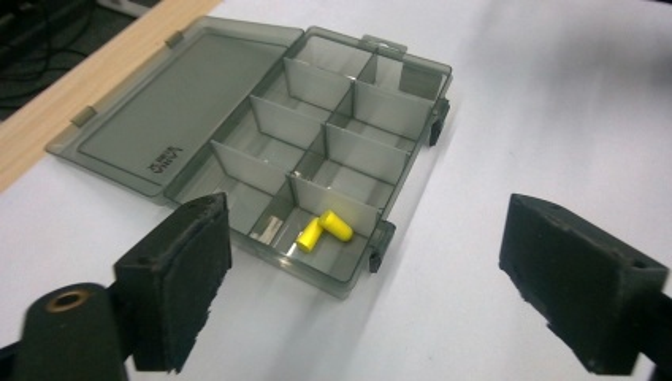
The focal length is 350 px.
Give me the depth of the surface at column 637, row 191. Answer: roughly 261mm
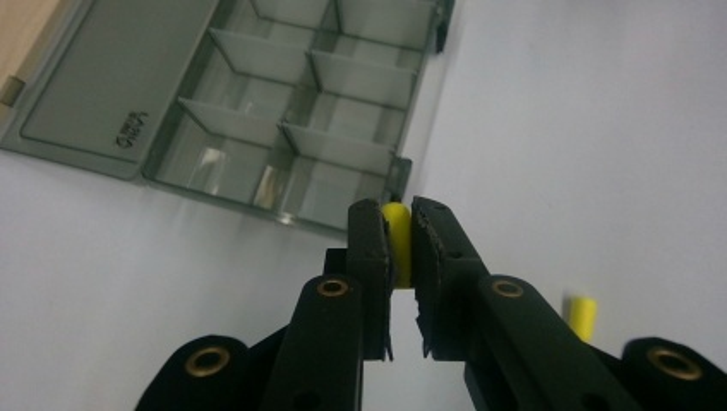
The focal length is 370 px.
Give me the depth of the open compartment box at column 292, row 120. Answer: roughly 217mm
